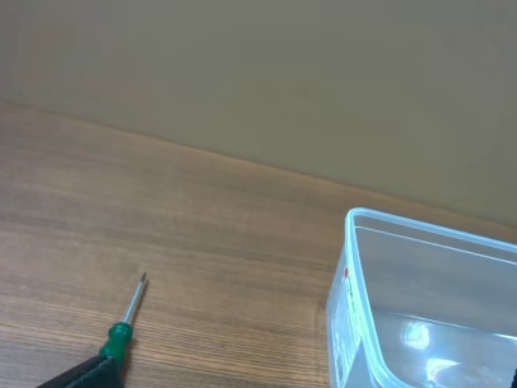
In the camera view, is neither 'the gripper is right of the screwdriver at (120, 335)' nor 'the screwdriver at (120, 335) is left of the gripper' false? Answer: Yes
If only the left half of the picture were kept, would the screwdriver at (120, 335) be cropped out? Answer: No
